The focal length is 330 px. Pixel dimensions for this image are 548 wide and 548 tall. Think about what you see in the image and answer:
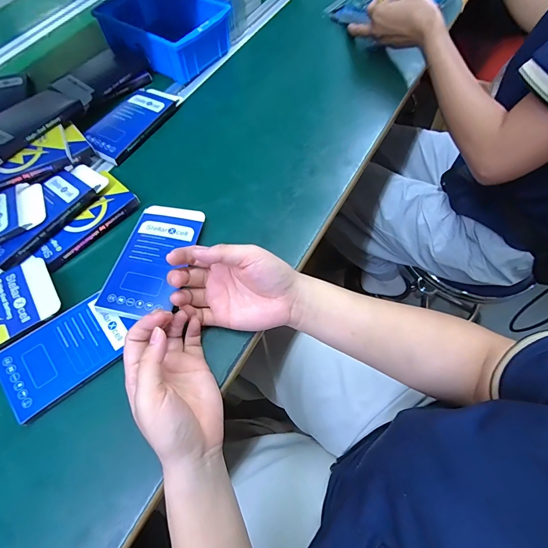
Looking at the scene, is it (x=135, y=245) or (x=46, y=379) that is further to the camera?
(x=135, y=245)

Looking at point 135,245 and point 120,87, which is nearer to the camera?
point 135,245

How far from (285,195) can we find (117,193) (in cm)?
21.3

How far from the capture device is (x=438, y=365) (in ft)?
1.086

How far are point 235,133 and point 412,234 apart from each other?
40.5cm

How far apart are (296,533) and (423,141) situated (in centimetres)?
80.0

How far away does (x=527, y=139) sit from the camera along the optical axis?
1.326 feet

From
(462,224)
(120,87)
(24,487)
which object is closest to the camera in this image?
(24,487)

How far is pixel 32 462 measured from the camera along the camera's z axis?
11.44 inches

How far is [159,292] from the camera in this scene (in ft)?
1.136

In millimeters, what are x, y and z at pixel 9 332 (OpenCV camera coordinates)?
(-267, 59, 320)

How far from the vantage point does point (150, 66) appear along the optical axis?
54.4 cm

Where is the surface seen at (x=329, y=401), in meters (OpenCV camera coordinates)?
(0.078, 0.184, 0.475)

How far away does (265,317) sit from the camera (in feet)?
1.085

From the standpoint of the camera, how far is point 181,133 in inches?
19.15

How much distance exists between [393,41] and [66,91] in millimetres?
502

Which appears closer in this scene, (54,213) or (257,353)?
(54,213)

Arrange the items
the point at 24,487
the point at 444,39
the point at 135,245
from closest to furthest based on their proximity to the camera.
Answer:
the point at 24,487 < the point at 135,245 < the point at 444,39

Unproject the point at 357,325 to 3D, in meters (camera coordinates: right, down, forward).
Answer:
(0.084, 0.053, 0.340)

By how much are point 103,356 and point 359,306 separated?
0.264 m

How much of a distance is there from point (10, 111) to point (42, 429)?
436mm

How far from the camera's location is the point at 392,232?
701 millimetres

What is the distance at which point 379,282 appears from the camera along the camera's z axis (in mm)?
960
